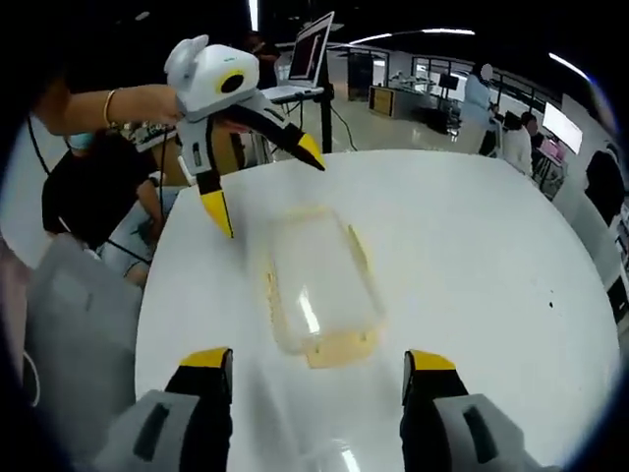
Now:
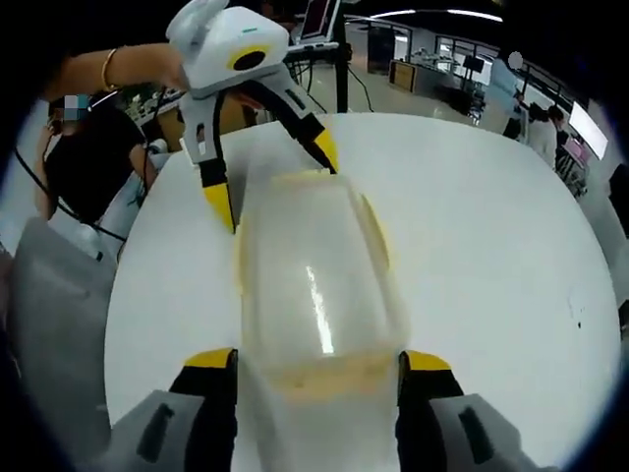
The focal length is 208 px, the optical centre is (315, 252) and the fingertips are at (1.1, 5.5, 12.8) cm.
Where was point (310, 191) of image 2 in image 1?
[306, 223]
